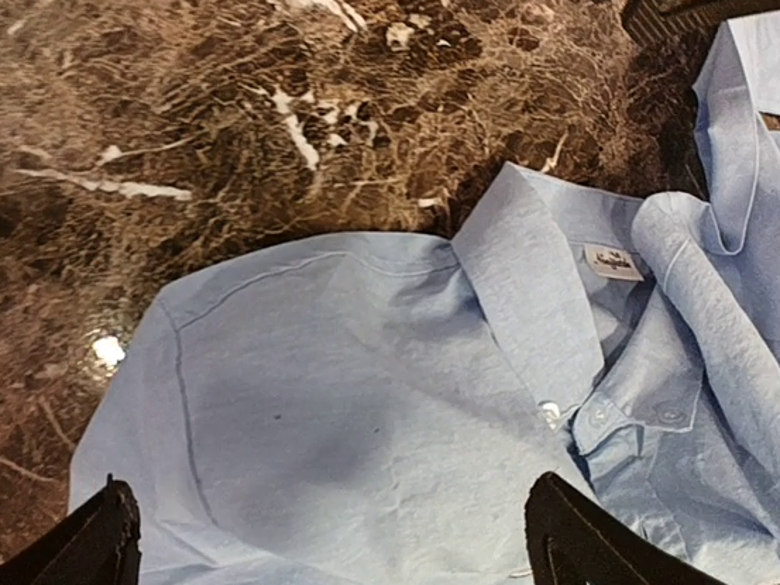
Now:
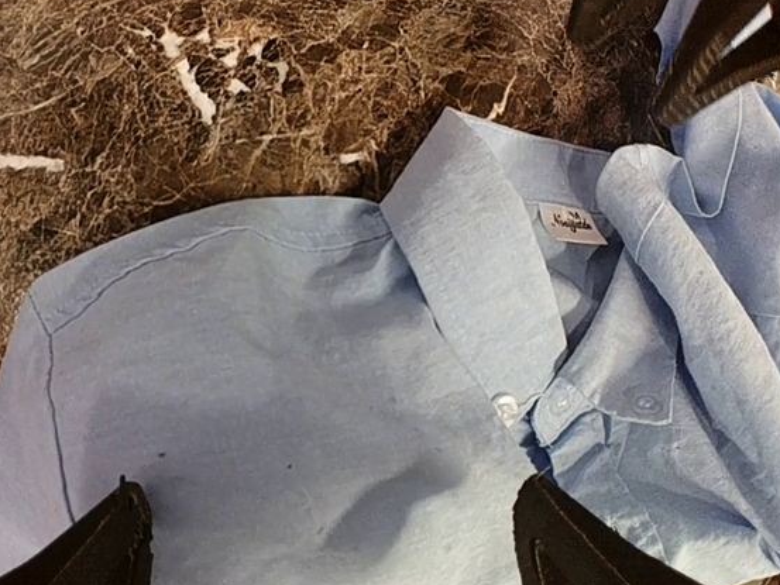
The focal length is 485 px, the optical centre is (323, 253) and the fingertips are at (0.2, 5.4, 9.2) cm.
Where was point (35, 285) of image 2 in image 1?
[164, 291]
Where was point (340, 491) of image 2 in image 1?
[413, 455]
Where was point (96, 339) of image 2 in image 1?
[223, 331]
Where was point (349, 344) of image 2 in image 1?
[423, 347]
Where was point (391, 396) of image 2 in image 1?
[455, 388]
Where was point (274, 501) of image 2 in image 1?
[362, 458]
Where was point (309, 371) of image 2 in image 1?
[393, 364]
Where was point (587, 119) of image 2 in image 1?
[629, 171]
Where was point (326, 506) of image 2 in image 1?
[402, 466]
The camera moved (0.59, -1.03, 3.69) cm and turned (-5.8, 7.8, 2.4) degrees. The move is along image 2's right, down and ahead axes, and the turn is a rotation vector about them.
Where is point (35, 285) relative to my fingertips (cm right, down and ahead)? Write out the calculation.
Match in image 1: (164, 291)
Lens distortion: too large to triangulate
Depth ≈ 13.4 cm
Right of the camera ≈ -9.1 cm
Down from the camera ≈ 1.0 cm
From the fingertips = (right, down, depth) − fingertips = (-9.1, 1.0, 13.4) − (0.2, 5.4, 9.2) = (-9.3, -4.4, 4.2) cm
Between the fingers? no
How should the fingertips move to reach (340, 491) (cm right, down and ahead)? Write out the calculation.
Match in image 1: (413, 455)
Lens distortion: significant, but it mostly cancels in the depth
Corrected for the turn = (413, 455) rotated by (5.8, -7.8, -2.4) degrees = (351, 394)
Parallax in y = 394 − 491 = -97 px
Pixels from centre = 394 − 253 = 141 px
Depth = (focal length × move down − pixels from centre × move ahead) ÷ parallax = (485 × (-1.03) − 141 × 3.69) ÷ (-97) = (-499.55 − 520.29) ÷ (-97) = -1019.84 ÷ (-97) = 10.5 cm
Right of the camera ≈ 0.4 cm
Down from the camera ≈ 5.6 cm
From the fingertips = (right, down, depth) − fingertips = (0.4, 5.6, 10.5) − (0.2, 5.4, 9.2) = (0.2, 0.2, 1.3) cm
Between the fingers? maybe
